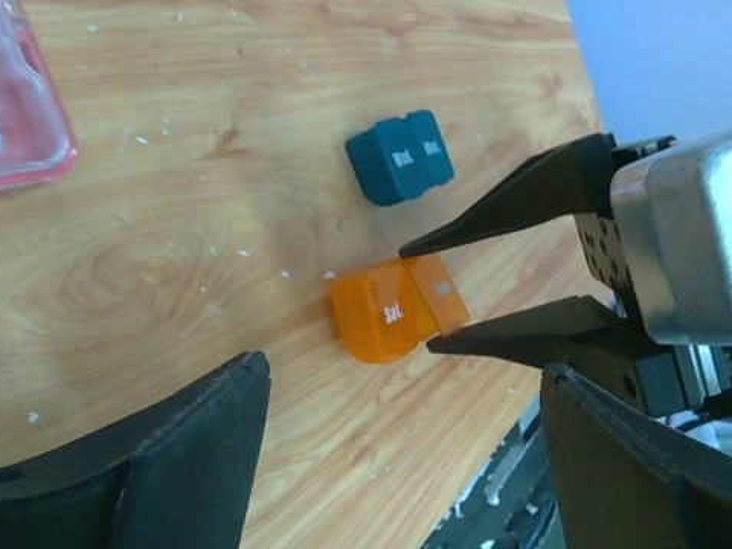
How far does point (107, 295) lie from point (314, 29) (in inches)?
6.91

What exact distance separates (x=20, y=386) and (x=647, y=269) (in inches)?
6.64

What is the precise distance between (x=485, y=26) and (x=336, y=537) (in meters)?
0.38

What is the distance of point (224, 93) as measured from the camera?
0.25m

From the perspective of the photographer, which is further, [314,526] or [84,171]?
[314,526]

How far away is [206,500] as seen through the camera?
108 mm

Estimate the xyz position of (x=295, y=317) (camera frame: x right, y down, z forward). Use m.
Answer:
(-0.029, 0.018, 0.251)

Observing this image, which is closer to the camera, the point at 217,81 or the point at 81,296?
the point at 81,296

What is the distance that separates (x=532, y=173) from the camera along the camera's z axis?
7.79 inches

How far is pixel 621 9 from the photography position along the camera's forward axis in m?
0.67

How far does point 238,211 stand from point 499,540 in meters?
0.23

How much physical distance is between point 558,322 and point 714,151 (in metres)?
0.12

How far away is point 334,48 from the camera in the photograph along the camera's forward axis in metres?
0.31

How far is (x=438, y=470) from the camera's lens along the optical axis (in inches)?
11.87

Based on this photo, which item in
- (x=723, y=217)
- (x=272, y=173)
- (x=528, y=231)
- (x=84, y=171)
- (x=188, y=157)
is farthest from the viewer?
(x=528, y=231)

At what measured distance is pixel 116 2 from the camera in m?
0.22

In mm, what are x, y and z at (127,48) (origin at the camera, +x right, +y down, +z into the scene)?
(-85, -81, 220)

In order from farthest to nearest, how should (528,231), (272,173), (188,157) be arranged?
1. (528,231)
2. (272,173)
3. (188,157)

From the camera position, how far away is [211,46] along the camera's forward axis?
249 mm

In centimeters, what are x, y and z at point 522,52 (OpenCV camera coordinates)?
(13.1, -18.6, 49.9)

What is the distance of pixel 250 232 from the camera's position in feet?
0.80

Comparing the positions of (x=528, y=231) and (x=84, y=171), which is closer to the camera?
(x=84, y=171)

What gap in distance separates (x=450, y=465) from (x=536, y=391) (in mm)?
114
